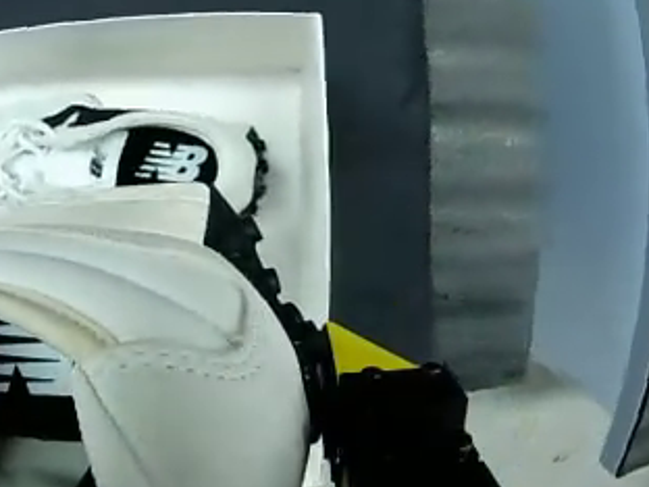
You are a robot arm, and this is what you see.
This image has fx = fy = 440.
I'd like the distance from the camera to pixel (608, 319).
55.4 centimeters
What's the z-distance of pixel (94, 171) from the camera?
27.2 centimeters
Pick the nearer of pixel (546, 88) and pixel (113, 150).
pixel (113, 150)
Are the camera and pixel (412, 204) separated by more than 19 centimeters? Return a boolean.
true
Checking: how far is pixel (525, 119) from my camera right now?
39.6 centimeters
